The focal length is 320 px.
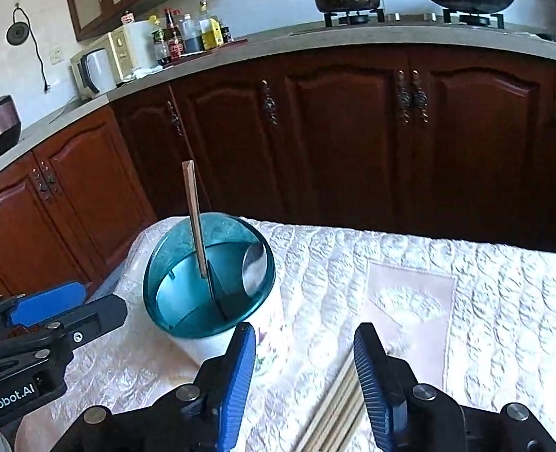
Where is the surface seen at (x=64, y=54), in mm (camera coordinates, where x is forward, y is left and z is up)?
(1333, 1247, 1016)

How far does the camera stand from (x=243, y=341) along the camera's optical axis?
4.19 inches

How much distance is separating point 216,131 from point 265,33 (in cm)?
60.8

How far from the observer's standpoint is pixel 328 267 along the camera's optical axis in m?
0.36

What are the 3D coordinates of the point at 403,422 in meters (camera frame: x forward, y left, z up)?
(0.062, -0.030, -0.047)

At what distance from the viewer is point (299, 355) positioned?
0.31 m

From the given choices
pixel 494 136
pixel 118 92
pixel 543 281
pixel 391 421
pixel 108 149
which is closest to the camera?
pixel 391 421

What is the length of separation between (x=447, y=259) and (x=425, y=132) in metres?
0.60

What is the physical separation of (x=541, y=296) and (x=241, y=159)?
101.1cm

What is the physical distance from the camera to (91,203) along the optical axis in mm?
1190

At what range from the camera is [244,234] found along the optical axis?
29.9 centimetres

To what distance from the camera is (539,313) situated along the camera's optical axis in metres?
0.24

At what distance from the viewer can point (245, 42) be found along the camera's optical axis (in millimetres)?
1243

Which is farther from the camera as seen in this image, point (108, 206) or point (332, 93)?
point (108, 206)

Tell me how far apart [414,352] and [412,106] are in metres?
0.69

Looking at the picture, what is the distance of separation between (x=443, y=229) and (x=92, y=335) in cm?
101.9

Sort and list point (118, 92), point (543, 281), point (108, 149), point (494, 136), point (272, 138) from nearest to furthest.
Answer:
point (543, 281) < point (494, 136) < point (272, 138) < point (118, 92) < point (108, 149)

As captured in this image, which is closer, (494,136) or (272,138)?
(494,136)

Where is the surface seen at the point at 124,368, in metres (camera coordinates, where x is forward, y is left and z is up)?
(0.336, 0.195, -0.173)

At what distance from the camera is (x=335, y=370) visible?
288 mm

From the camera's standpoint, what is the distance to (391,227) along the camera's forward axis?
3.357 ft

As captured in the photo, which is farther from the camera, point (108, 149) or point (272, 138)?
point (108, 149)

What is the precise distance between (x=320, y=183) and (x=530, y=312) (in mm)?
840
